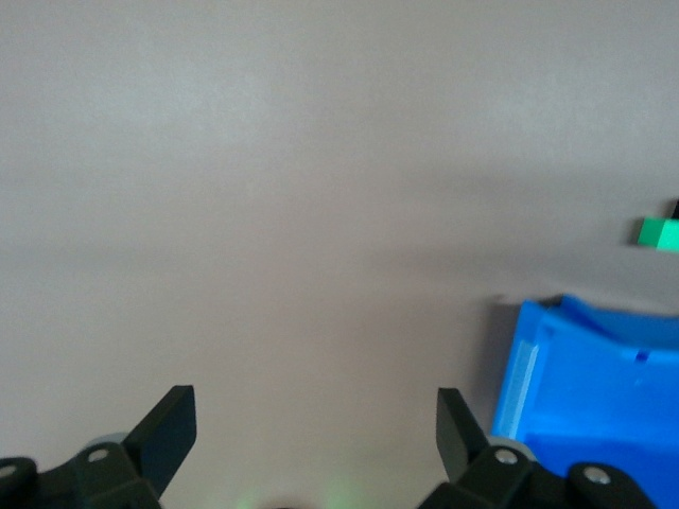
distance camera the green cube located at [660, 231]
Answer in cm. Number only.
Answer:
49.2
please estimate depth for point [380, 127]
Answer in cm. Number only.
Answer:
48.8
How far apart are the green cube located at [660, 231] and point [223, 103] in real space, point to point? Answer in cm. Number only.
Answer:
54.5
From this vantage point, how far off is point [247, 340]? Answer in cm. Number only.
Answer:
56.4
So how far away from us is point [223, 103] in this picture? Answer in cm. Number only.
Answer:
48.1
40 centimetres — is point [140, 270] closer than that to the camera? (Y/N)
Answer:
N.
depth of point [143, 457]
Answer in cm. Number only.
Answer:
11.5
